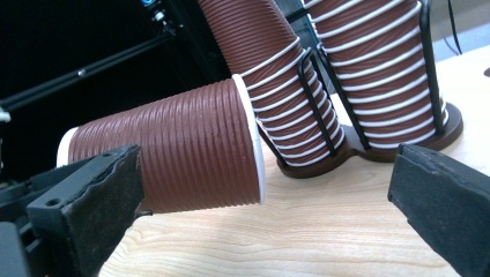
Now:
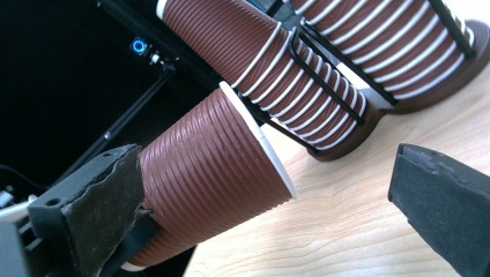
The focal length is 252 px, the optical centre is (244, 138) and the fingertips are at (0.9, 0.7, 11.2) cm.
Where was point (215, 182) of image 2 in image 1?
[198, 164]
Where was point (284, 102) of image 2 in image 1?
[275, 110]
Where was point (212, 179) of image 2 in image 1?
[196, 160]
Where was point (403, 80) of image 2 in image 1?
[382, 132]
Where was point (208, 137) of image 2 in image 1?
[207, 120]
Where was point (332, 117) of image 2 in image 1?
[311, 140]
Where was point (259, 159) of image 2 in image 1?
[246, 158]
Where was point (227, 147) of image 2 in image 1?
[222, 136]
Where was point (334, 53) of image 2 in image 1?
[335, 85]
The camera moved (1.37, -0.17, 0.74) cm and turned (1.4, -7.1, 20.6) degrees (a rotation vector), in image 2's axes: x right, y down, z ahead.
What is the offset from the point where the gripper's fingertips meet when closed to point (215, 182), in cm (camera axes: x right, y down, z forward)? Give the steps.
In image 1: (198, 164)
Lens distortion: small
With the camera's turn undone = (198, 164) rotated by (-1.4, 7.1, -20.6) degrees = (242, 179)
Disparity in x = 242 - 215 = 27 px
Pixels from centre = 242 - 244 = -2 px
Depth = (focal length * move right - pixels from centre * move ahead) / disparity = (252 * 1.37 - (-2) * 0.74) / 27 = (345.24 - (-1.48)) / 27 = 346.72 / 27 = 12.8 cm
Right of the camera = (x - centre x) * depth / focal length = (215 - 244) * 12.8 / 252 = -1.5 cm
Down from the camera = (y - centre y) * depth / focal length = (182 - 138) * 12.8 / 252 = 2.2 cm
From the fingertips = (right, down, depth) - fingertips = (-1.5, 2.2, 12.8) - (0.9, 0.7, 11.2) = (-2.4, 1.5, 1.6) cm
If I closed now, would that point be between the fingertips? no
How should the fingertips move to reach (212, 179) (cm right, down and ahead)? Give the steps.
In image 1: (196, 160)
Lens distortion: small
With the camera's turn undone = (196, 160) rotated by (-1.4, 7.1, -20.6) degrees = (239, 176)
Disparity in x = 239 - 212 = 27 px
Pixels from centre = 239 - 244 = -5 px
Depth = (focal length * move right - pixels from centre * move ahead) / disparity = (252 * 1.37 - (-5) * 0.74) / 27 = (345.24 - (-3.7)) / 27 = 348.94 / 27 = 12.9 cm
Right of the camera = (x - centre x) * depth / focal length = (212 - 244) * 12.9 / 252 = -1.6 cm
Down from the camera = (y - centre y) * depth / focal length = (179 - 138) * 12.9 / 252 = 2.1 cm
From the fingertips = (right, down, depth) - fingertips = (-1.6, 2.1, 12.9) - (0.9, 0.7, 11.2) = (-2.5, 1.4, 1.7) cm
If I closed now, would that point be between the fingertips? no
